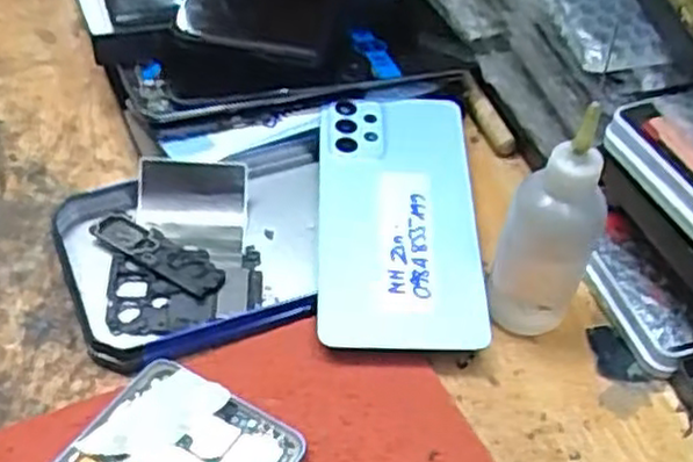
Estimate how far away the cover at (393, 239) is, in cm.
38.5
